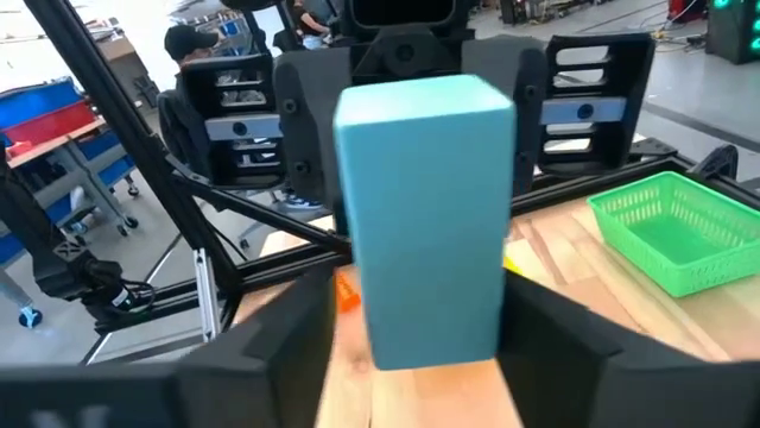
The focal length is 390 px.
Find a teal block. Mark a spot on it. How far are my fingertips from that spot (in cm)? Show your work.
Where the fingertips would meet: at (416, 277), depth ≈ 10.9 cm
Teal block: at (425, 128), depth ≈ 6.5 cm
Forward = object depth - fingertip depth = 6.5 - 10.9 = -4.4 cm
Right of the fingertips ≈ -0.3 cm
Down from the fingertips ≈ -3.2 cm
Distance = √(forward² + right² + down²) = √((-4.4)² + (-0.3)² + (-3.2)²) = 5.4 cm
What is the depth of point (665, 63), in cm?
319.7
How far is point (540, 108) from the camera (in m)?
0.148
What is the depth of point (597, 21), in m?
4.349
